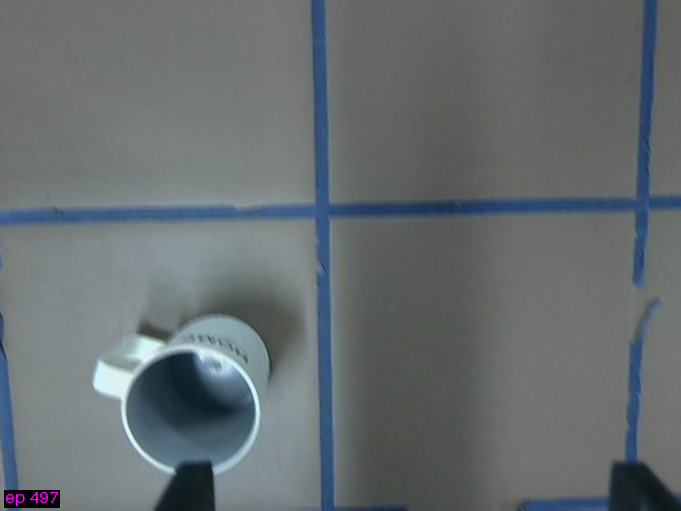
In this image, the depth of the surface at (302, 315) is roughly 19.4 inches.
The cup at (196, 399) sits 19.6 inches from the camera.
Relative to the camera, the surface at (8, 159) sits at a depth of 18.6 inches.
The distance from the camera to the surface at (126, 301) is 19.3 inches.
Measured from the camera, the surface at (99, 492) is 20.0 inches away.
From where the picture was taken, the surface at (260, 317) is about 19.4 inches away.
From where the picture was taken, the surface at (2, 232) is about 18.9 inches away.
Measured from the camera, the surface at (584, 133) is 18.8 inches away.
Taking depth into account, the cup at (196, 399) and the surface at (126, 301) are 3.6 inches apart.
